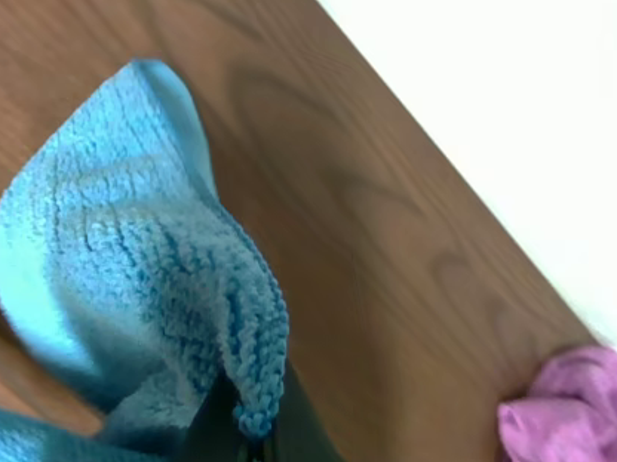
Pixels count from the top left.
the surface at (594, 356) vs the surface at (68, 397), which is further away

The surface at (594, 356)

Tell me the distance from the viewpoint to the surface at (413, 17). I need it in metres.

0.386 meters

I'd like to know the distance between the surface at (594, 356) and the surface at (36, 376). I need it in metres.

0.573 meters

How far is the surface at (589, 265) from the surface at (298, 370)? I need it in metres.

0.361 meters

